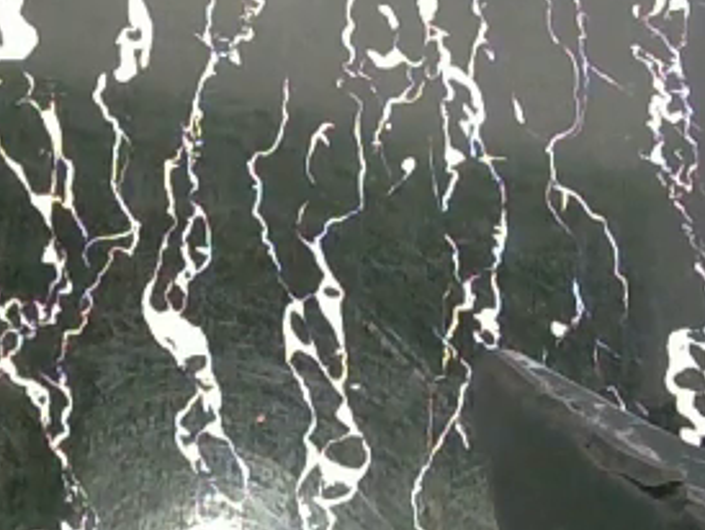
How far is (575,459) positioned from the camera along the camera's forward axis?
4.75 inches

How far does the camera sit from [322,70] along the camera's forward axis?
1.378 feet

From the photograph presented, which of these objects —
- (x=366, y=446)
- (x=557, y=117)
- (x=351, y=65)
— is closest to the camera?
(x=366, y=446)

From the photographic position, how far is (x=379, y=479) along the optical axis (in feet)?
1.259

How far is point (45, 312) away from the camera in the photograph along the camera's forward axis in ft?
1.167

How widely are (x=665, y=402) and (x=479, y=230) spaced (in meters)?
0.103

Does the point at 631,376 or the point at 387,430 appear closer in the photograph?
the point at 387,430

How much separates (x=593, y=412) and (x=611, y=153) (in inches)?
13.73

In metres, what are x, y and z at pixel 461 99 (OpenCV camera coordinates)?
(0.045, -0.071, 0.439)

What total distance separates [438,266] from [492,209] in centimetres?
3.6

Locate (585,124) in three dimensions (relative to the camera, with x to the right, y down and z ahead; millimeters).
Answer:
(100, -61, 456)

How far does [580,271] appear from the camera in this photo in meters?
0.436

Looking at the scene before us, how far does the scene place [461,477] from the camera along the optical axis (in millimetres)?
395

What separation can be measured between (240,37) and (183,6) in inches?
1.04

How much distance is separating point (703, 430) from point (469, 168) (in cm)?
14.4

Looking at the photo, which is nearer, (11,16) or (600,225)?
(11,16)

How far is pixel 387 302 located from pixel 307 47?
11.2 centimetres

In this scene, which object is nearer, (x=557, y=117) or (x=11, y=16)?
(x=11, y=16)

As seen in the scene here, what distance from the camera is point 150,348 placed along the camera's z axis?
0.366 metres

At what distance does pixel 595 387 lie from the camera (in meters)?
0.424

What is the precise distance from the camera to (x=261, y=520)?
1.195ft

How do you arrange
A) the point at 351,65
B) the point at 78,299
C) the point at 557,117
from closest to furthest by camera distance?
the point at 78,299 < the point at 351,65 < the point at 557,117

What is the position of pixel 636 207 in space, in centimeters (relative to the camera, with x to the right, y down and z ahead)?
(12.0, -2.5, 45.4)
